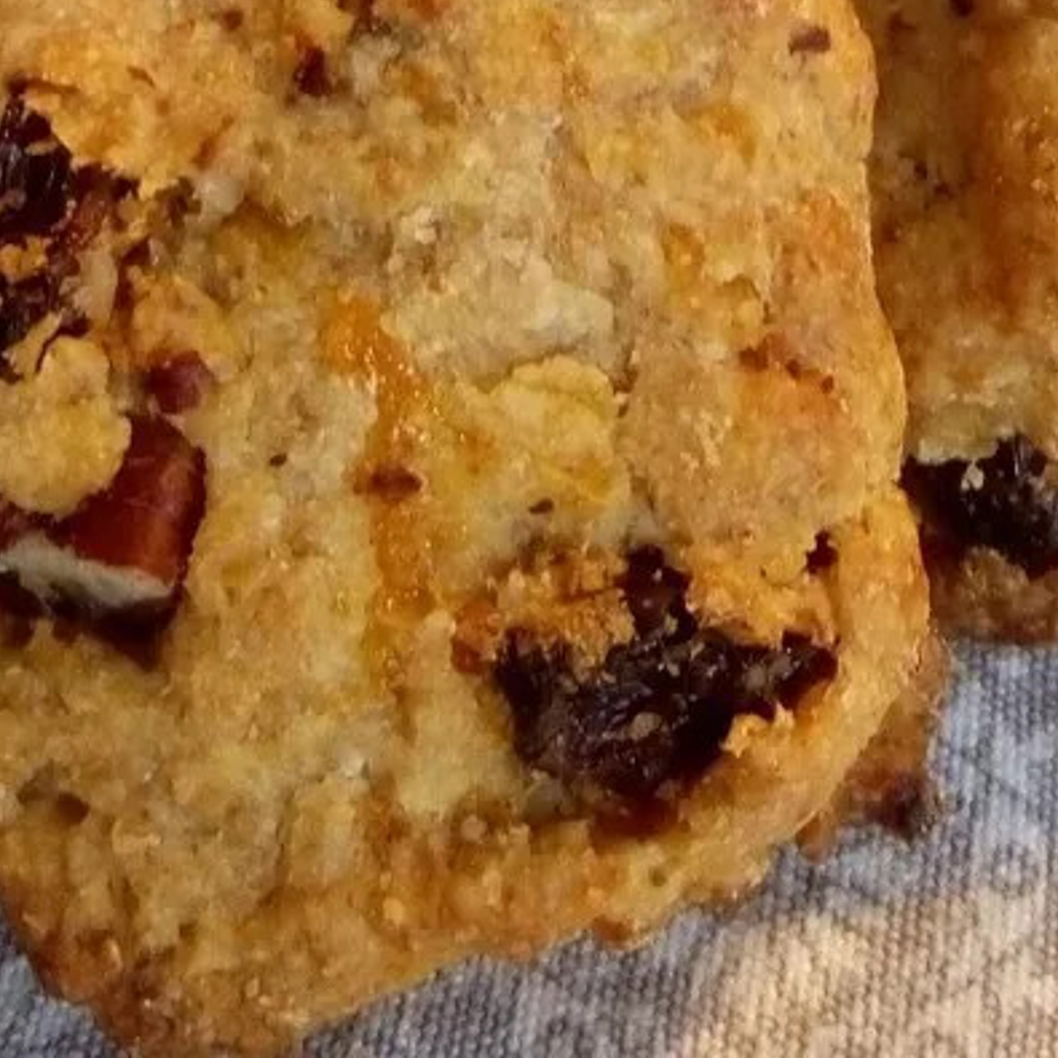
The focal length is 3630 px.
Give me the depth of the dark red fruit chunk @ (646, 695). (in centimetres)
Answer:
17.6
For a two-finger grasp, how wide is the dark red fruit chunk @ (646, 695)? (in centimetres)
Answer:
1.2
